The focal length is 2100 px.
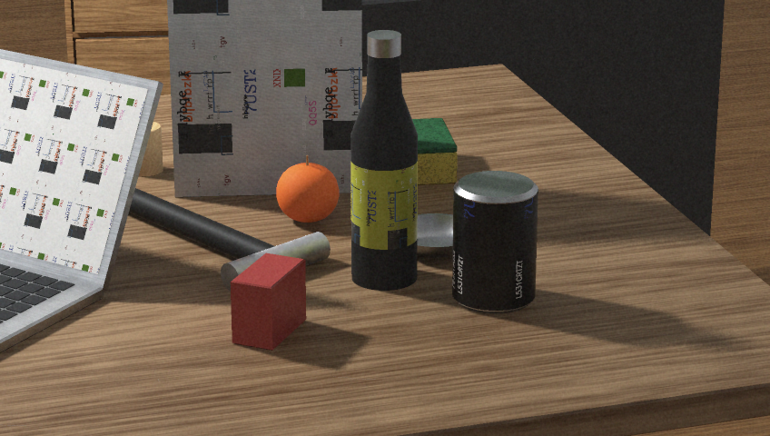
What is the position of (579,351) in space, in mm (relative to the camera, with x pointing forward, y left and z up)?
(1773, -165, -112)

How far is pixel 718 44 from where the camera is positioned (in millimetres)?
3297

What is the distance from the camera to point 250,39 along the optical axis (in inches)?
80.97

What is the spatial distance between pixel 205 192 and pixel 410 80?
44.1 centimetres

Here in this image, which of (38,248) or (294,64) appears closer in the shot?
(38,248)

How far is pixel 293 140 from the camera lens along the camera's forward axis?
2098mm

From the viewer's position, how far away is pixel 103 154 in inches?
74.61

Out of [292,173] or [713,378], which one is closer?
[713,378]

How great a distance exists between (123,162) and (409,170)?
258mm

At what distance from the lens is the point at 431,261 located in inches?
77.04

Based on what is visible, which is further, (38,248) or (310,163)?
(310,163)

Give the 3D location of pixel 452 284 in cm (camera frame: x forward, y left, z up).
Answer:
(186.7, -6.0, -5.9)

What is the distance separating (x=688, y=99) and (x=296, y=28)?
4.533 feet

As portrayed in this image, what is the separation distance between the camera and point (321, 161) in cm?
210.8

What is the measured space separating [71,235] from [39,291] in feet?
0.21

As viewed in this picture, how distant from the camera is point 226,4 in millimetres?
2042

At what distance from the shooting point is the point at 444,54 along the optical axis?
3165 millimetres
